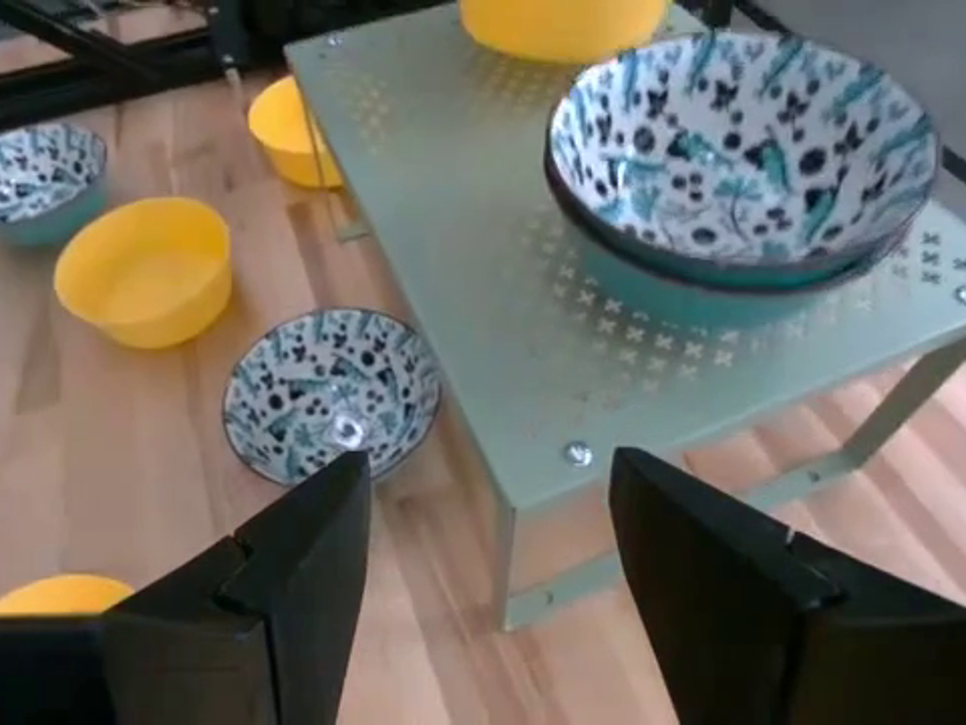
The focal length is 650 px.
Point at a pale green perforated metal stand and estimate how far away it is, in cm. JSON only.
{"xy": [574, 371], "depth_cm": 24.4}
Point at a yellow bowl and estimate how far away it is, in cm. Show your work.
Pixel: (145, 262)
Endpoints: (55, 272), (230, 272)
Span in pixels = 230 − 55 = 175 px
Actual span ≈ 12.0 cm
Depth = focal length × actual span ÷ span in pixels = 650 × 12.0 ÷ 175 = 44.6 cm
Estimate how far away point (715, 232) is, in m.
0.248
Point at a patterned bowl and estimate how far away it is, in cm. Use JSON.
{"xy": [743, 148], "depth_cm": 25.7}
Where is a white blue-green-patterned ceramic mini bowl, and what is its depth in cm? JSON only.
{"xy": [25, 188], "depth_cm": 54.0}
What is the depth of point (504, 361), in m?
0.249
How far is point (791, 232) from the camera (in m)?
0.237
